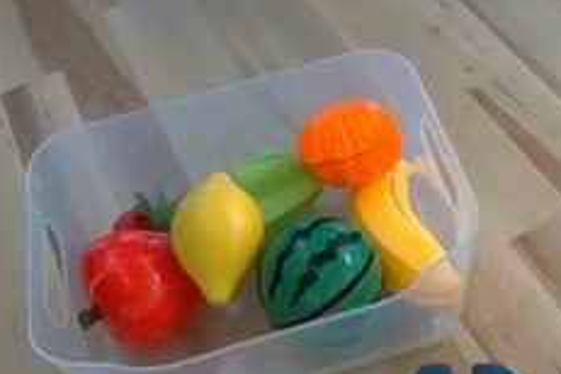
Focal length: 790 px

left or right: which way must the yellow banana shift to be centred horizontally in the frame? left
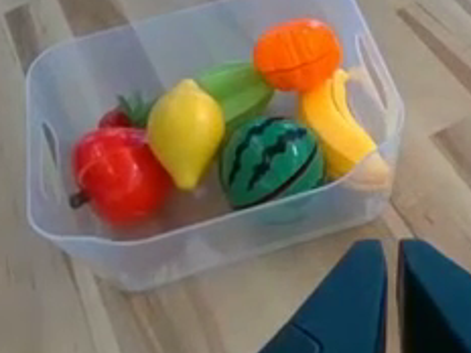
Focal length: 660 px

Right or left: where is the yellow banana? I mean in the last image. right
